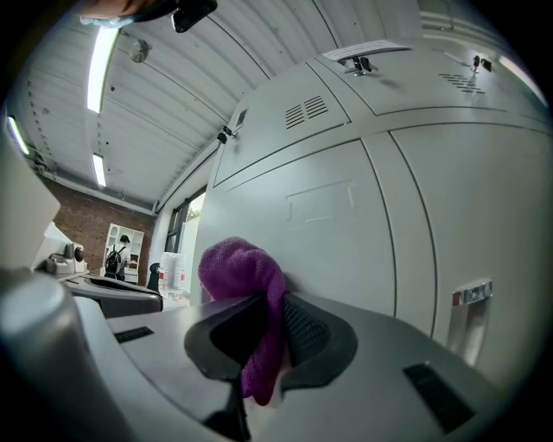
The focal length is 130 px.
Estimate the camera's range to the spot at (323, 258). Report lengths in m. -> The camera is 0.098 metres from the spot at (323, 258).
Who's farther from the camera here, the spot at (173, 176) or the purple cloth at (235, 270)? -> The spot at (173, 176) is more distant.
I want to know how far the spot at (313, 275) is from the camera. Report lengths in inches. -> Its depth is about 3.9 inches.
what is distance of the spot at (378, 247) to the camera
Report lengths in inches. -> Somewhere near 3.1 inches.
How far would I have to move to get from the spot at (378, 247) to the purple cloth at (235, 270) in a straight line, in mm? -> Looks like 111 millimetres.
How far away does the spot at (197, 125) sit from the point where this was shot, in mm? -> It's about 1309 millimetres away.
